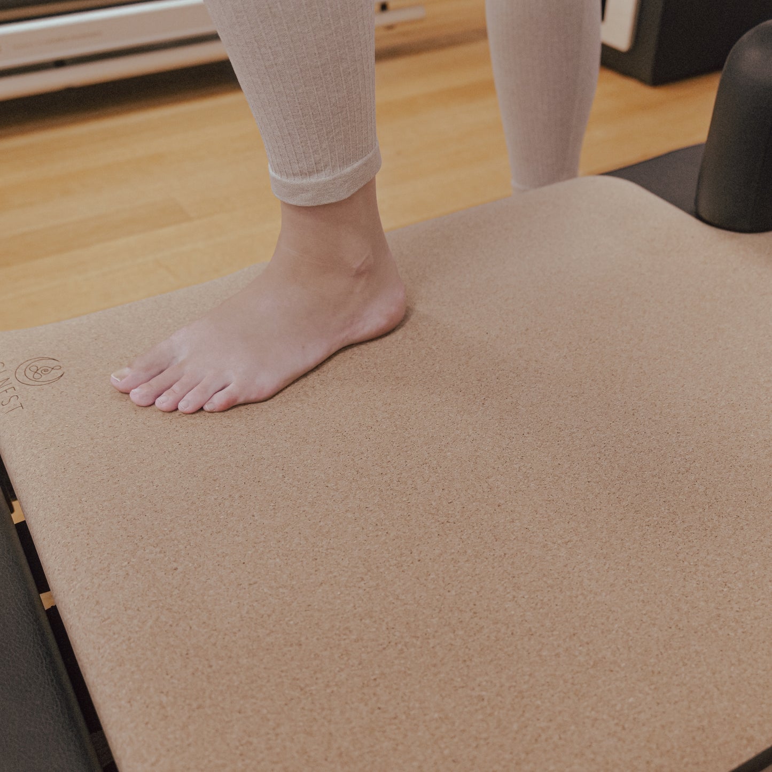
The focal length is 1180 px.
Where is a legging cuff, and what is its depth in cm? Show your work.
Pixel: (326, 183)
Opposite edges: (275, 196), (380, 168)
Span in pixels = √((380 − 275)² + (196 − 168)²) = 109 px
Physical span ≈ 8.0 cm
Distance from the camera = focal length × physical span ÷ span in pixels = 1180 × 8.0 ÷ 109 = 86.6 cm
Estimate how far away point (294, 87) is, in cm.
83.2
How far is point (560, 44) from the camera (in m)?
1.115
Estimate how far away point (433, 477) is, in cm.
81.0
